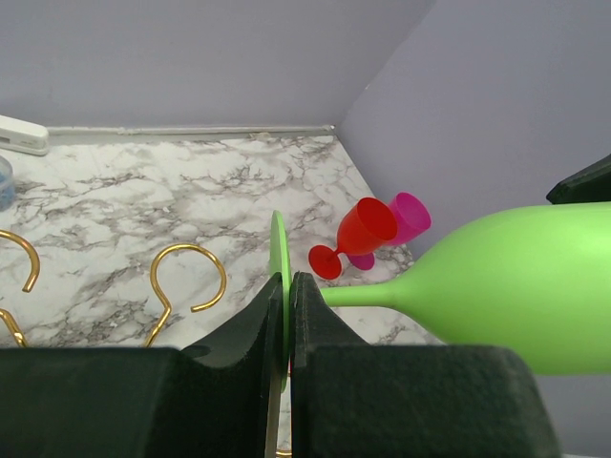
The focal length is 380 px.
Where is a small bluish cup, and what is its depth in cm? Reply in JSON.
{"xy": [7, 181], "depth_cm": 46.5}
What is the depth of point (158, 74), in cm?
60.6
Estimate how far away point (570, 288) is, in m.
0.142
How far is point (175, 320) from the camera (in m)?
0.526
